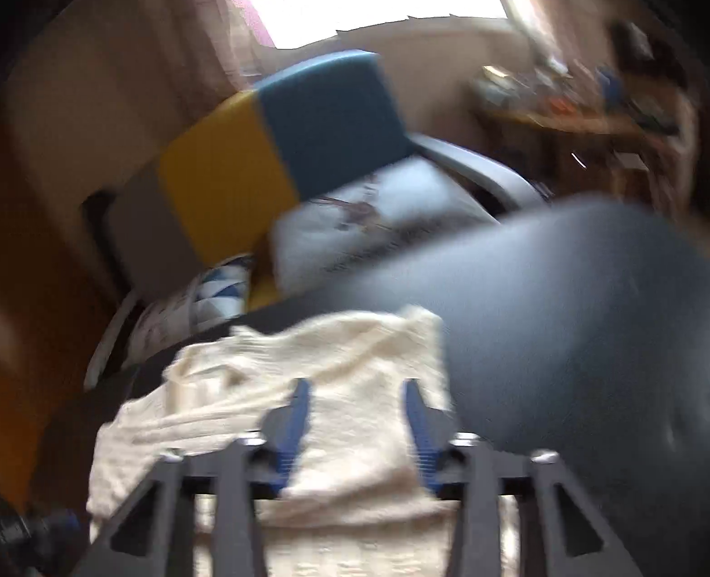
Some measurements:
How far off is point (471, 418) from whoever took this picture in inches? -> 6.8 inches
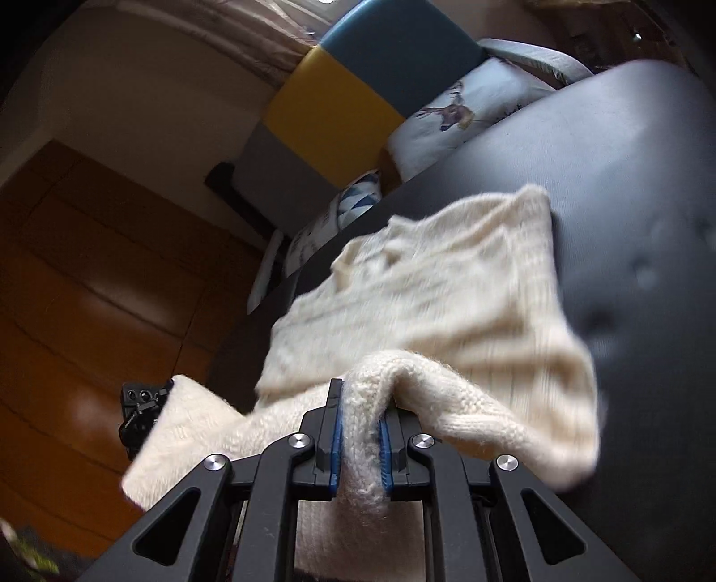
How far off is point (244, 164) from whoever took this picture in inches? -> 37.2 inches
